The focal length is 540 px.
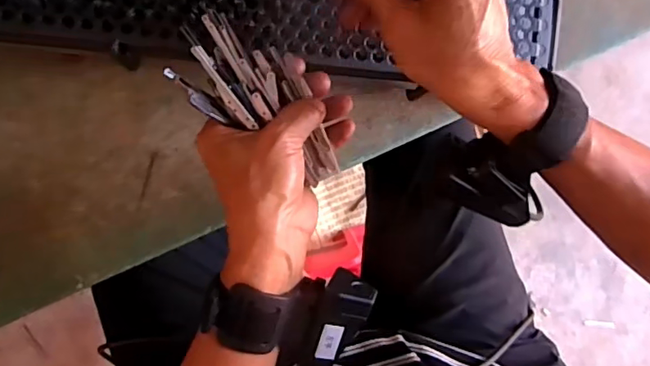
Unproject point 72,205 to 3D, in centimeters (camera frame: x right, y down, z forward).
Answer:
(-19.2, 1.7, 41.2)

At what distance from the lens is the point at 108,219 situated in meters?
0.42

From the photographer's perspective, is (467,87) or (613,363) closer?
(467,87)

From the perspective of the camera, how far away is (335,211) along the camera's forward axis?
1030 mm

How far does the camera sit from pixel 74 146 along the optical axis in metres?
0.41

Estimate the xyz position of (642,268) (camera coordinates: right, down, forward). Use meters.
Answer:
(0.196, 0.052, 0.331)

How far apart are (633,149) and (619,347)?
3.235 ft

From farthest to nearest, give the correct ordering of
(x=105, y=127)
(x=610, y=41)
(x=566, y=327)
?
(x=566, y=327), (x=610, y=41), (x=105, y=127)

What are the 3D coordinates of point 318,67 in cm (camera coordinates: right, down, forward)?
(-0.5, -8.0, 37.3)

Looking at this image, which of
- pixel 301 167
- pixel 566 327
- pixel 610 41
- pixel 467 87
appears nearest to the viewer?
pixel 467 87

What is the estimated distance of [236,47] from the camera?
0.33 m

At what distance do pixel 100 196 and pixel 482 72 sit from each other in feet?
0.98

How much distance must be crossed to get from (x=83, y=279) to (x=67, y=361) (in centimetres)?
65.8

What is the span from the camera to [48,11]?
343 millimetres

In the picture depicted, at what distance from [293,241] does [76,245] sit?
198mm

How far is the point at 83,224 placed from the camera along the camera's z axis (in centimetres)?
41.3

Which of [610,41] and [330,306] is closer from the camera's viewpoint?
[330,306]

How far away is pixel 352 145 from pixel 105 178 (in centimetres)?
19.5

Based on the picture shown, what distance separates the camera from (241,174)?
0.30 meters

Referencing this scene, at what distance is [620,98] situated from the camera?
1109 mm

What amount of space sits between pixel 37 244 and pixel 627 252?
40.7 centimetres

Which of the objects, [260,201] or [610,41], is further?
[610,41]

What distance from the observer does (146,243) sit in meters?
0.42
